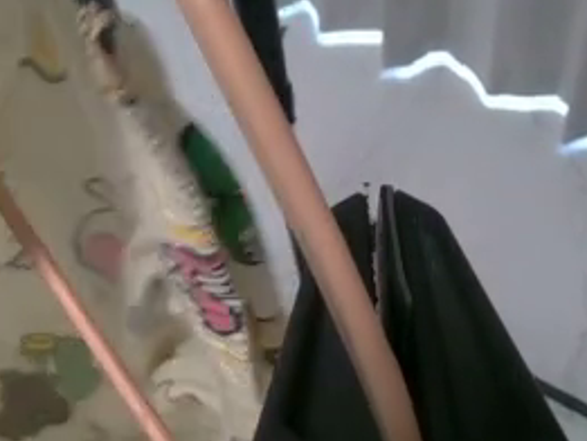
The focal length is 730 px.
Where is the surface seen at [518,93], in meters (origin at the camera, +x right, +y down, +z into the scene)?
(0.449, -0.254, 1.439)

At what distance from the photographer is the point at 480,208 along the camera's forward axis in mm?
1335

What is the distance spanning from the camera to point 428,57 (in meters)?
1.53

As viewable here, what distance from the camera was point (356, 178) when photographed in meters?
1.41

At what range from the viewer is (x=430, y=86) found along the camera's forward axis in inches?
59.68

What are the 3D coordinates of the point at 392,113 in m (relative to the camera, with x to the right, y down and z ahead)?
(0.203, -0.220, 1.491)

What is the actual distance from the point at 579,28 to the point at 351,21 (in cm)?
50.6

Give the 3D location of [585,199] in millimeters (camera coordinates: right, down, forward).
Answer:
(535, -40, 1313)

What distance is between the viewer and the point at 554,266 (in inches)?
48.98

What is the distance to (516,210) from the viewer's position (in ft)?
4.33

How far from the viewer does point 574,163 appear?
1.36 m

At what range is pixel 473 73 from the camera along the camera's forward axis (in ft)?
4.91

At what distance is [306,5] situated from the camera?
1652 millimetres
